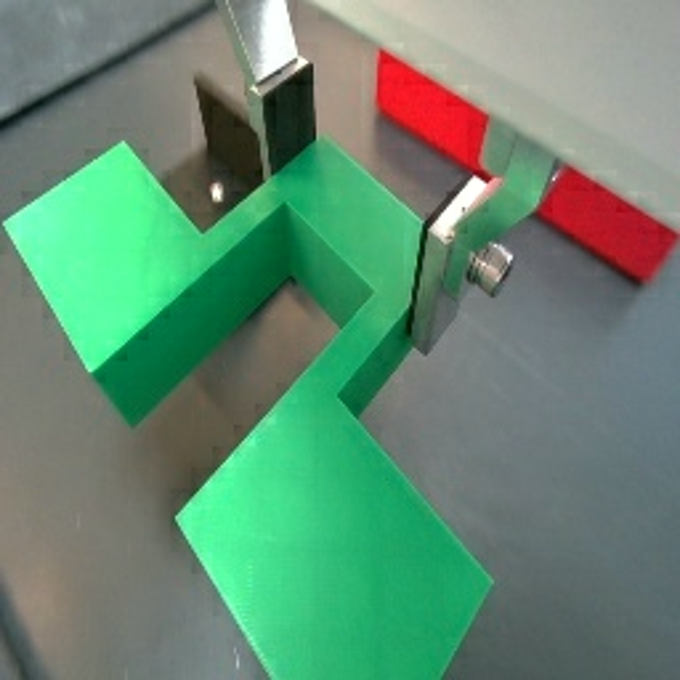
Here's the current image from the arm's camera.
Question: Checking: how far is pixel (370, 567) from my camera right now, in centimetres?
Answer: Around 10.2 centimetres.

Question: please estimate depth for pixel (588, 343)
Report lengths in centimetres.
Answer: Close to 25.9 centimetres.

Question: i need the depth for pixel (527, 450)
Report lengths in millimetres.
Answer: 228 millimetres, roughly.

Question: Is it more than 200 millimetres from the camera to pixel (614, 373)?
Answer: yes

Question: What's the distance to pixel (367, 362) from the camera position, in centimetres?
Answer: The depth is 12.8 centimetres.

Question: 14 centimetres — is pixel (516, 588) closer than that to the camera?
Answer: no

